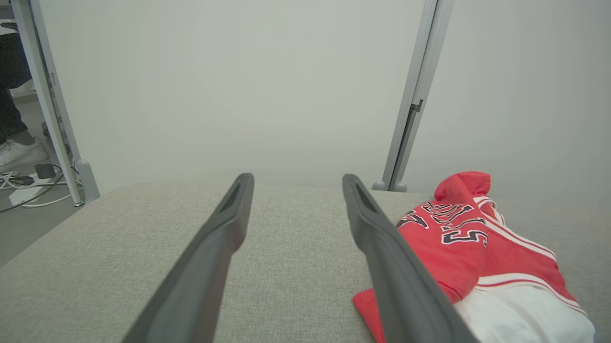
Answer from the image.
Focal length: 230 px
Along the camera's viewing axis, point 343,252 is 28 cm out.
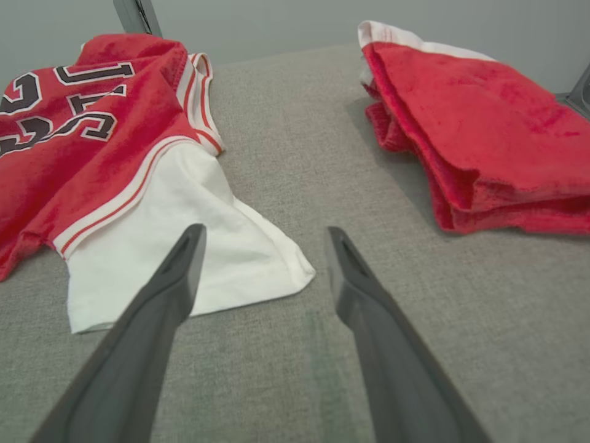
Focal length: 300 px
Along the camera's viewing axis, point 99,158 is 18 cm out.
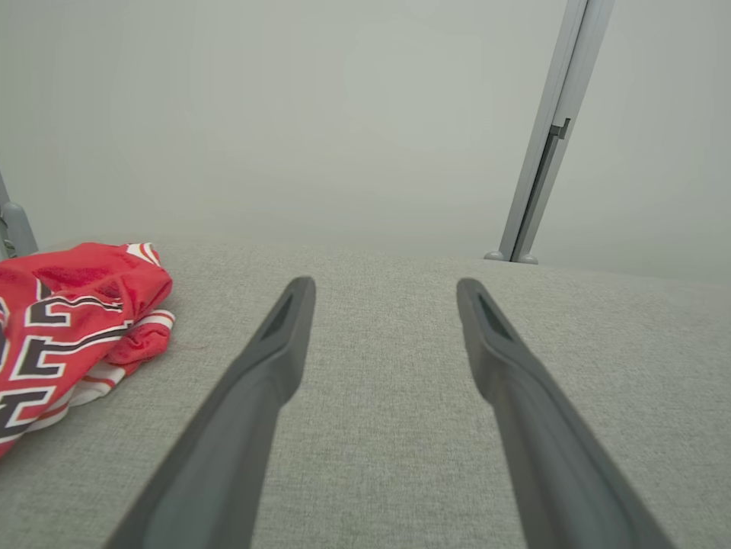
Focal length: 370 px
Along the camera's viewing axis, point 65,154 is 70 cm out.
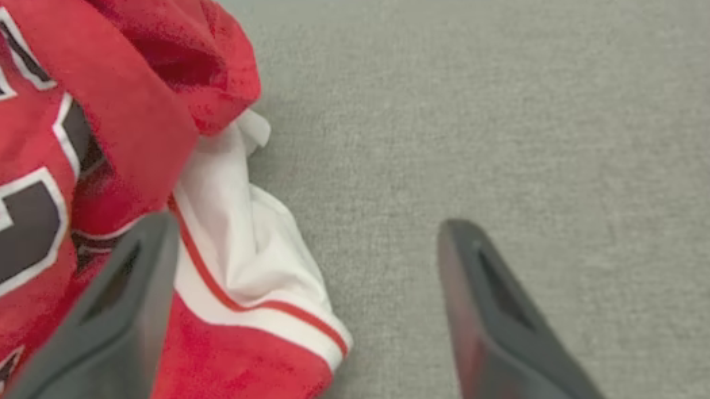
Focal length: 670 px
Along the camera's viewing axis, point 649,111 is 26 cm out.
